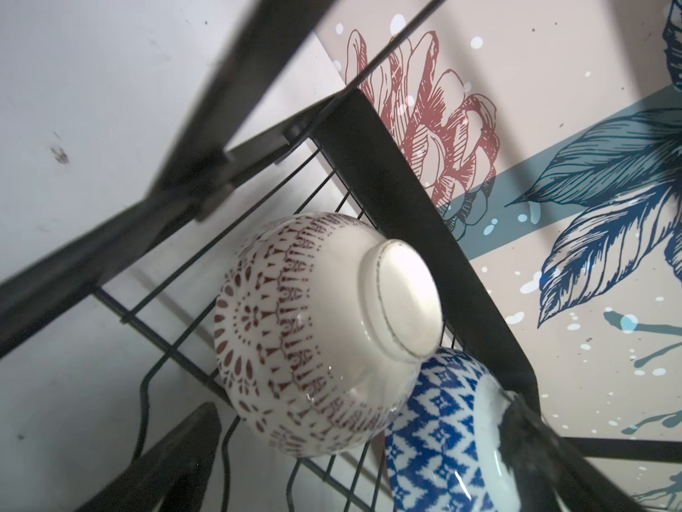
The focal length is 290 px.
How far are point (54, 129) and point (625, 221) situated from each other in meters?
0.471

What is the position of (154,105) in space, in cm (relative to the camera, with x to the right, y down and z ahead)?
(-9.9, -7.5, 16.1)

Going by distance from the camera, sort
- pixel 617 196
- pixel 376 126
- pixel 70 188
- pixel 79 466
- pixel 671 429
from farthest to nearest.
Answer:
1. pixel 671 429
2. pixel 617 196
3. pixel 376 126
4. pixel 70 188
5. pixel 79 466

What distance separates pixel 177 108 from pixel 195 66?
0.122 ft

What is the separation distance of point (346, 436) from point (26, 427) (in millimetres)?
104

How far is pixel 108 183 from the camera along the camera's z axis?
136 millimetres

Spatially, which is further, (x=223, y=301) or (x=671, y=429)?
(x=671, y=429)

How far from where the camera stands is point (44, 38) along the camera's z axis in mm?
137

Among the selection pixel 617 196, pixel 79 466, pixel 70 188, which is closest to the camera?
pixel 79 466

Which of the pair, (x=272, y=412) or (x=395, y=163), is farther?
(x=395, y=163)

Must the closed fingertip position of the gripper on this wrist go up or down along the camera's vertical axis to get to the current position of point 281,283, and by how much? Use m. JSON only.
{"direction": "up", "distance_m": 0.039}

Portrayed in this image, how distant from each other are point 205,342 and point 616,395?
0.575 meters

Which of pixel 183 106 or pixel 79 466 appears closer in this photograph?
pixel 79 466

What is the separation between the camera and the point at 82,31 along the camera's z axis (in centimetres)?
14.8

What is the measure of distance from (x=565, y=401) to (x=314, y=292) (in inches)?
21.90

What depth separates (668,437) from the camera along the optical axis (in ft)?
1.321

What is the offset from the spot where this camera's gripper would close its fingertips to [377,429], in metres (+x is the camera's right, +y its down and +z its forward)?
(0.010, 0.019, 0.027)

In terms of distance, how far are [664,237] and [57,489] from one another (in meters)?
0.493

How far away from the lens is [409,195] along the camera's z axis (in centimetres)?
19.4

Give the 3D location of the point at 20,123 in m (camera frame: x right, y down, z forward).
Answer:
(-0.125, -0.049, 0.123)

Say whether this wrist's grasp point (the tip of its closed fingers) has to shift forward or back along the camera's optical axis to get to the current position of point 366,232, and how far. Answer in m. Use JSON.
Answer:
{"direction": "forward", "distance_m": 0.037}

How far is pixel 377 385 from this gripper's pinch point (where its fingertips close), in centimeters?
1.9

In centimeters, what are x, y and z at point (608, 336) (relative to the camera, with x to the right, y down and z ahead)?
(36.9, 10.3, 37.0)

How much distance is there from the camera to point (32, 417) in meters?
0.102

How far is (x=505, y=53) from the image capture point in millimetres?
275

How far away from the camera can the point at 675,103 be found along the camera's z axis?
23.8cm

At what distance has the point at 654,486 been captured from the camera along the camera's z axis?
0.454 meters
